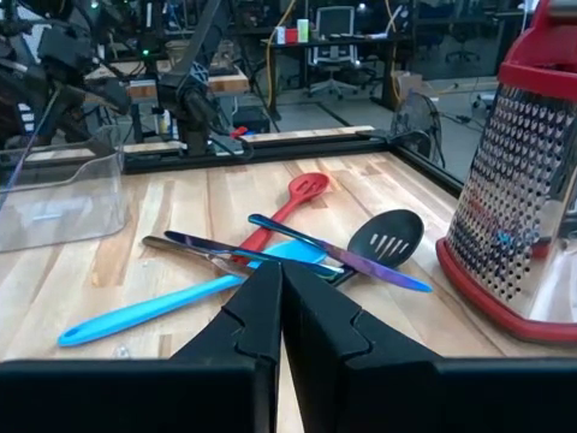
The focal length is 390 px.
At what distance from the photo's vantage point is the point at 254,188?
0.616 metres

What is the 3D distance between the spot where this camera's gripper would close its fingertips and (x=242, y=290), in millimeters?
27

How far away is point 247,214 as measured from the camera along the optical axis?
21.14 inches

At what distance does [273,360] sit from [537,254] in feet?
1.064

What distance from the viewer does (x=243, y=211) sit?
548 millimetres

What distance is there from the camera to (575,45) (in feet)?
1.096

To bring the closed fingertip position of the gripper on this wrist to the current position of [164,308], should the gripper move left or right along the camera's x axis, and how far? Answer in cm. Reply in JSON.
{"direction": "left", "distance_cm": 11.5}

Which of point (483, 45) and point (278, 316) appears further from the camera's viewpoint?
point (483, 45)

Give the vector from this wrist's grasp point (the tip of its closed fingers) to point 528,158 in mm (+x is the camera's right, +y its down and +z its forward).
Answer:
(181, -63, 204)

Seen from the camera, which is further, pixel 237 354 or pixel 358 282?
pixel 358 282

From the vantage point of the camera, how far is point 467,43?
14.152ft

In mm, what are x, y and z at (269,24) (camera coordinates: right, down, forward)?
(-179, -1790, 3646)

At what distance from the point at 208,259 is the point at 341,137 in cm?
46.8

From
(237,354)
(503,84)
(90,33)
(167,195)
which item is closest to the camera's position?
(237,354)

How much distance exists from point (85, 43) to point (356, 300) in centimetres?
46.0

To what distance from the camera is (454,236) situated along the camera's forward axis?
41.1 cm

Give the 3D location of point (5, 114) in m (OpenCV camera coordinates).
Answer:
(-0.473, -0.170, 0.609)

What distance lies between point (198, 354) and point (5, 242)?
497mm

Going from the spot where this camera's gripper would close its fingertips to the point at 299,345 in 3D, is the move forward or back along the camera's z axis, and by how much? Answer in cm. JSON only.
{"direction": "back", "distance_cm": 2.5}

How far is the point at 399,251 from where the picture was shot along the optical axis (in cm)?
41.4

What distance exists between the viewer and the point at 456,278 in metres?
0.387

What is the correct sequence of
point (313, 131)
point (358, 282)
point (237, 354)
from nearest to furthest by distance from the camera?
point (237, 354) → point (358, 282) → point (313, 131)

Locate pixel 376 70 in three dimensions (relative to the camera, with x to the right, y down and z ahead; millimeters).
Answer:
(907, -1517, 4158)

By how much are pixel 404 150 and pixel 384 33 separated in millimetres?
3689

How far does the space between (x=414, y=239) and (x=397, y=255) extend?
0.080ft

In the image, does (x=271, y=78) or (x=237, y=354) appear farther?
(x=271, y=78)

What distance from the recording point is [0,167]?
612 mm
